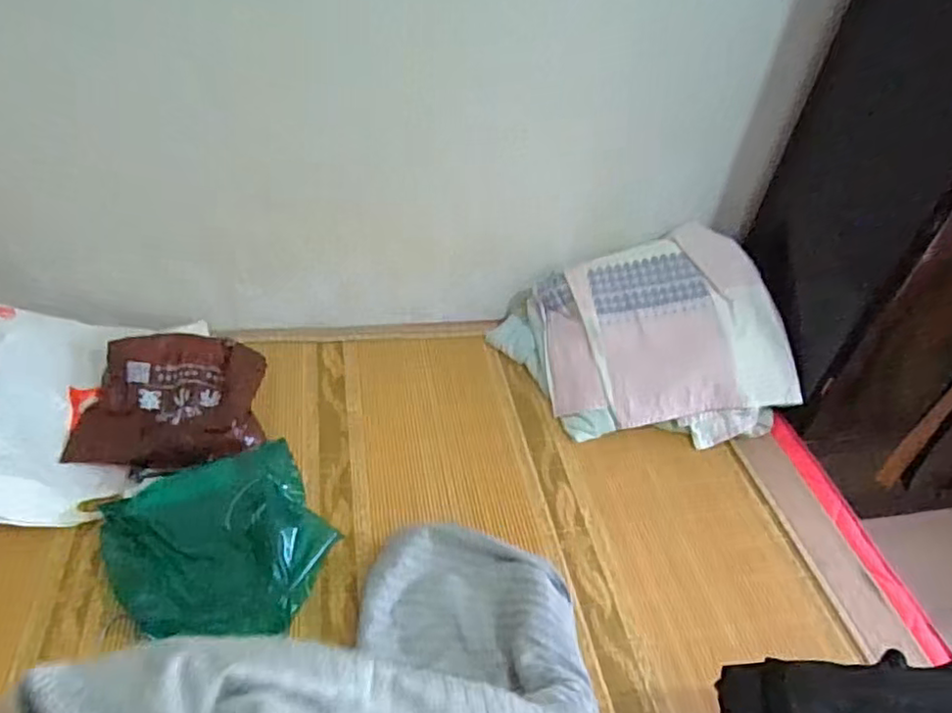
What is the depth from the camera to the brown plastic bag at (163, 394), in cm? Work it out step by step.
Opposite edges: (67, 436), (265, 438)
Physical size across the line of sight: about 40.5 cm
Size in the image = sqrt((265 - 67)^2 + (438 - 436)^2) = 198 px
Focal length: about 630 px
Depth = focal length * physical size / size in the image = 630 * 40.5 / 198 = 128.9 cm
